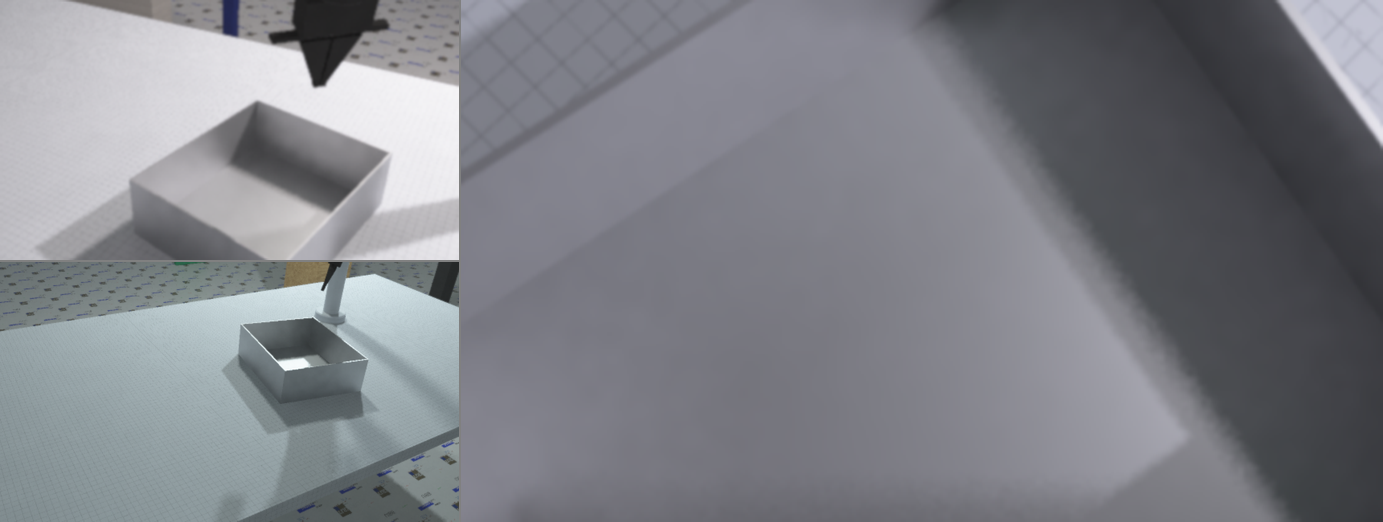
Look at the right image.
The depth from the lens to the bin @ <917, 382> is 30 cm.
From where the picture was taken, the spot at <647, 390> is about 30 cm away.
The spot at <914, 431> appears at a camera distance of 30 cm.
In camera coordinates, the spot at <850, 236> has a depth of 30 cm.
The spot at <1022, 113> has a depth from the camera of 30 cm.
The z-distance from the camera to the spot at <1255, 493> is 28 cm.
